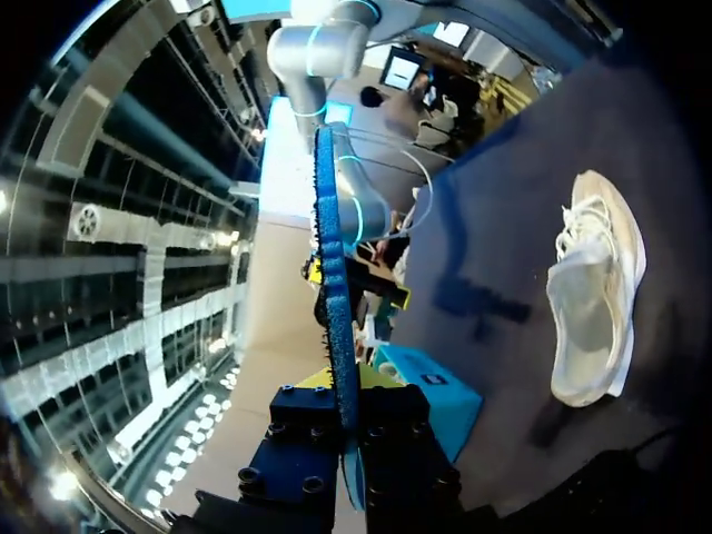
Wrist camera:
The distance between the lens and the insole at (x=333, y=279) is 0.2 ft.
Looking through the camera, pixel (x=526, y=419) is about 0.8 ft away.
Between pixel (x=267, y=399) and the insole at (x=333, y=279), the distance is 8.4 ft.
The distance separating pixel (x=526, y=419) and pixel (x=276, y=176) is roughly 6.8 ft.
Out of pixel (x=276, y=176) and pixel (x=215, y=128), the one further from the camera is pixel (x=215, y=128).
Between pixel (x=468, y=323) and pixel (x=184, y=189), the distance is 19.4 ft.
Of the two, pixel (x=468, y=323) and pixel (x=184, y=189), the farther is pixel (x=184, y=189).
